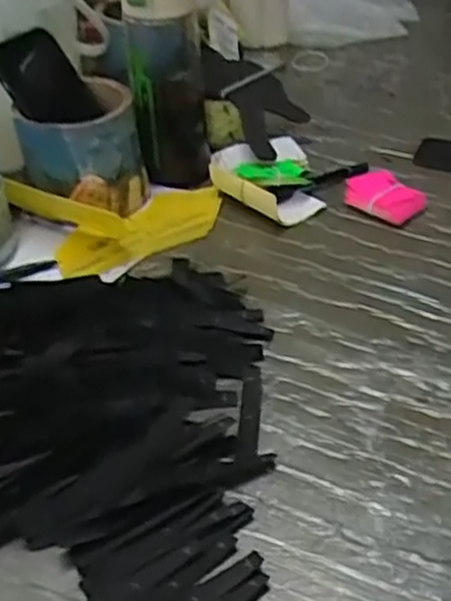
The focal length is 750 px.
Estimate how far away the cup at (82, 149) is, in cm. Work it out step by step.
Edge pixels: (93, 77), (93, 206)
Physical size ≈ 12.1 cm
Apparent size = 206 - 77 = 129 px
Depth = focal length * physical size / apparent size = 750 * 12.1 / 129 = 70.3 cm
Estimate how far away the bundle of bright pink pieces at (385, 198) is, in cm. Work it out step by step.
Edge pixels: (347, 179), (422, 212)
Physical size ≈ 8.1 cm
Apparent size = sqrt((422 - 347)^2 + (212 - 179)^2) = 82 px
Depth = focal length * physical size / apparent size = 750 * 8.1 / 82 = 74.1 cm
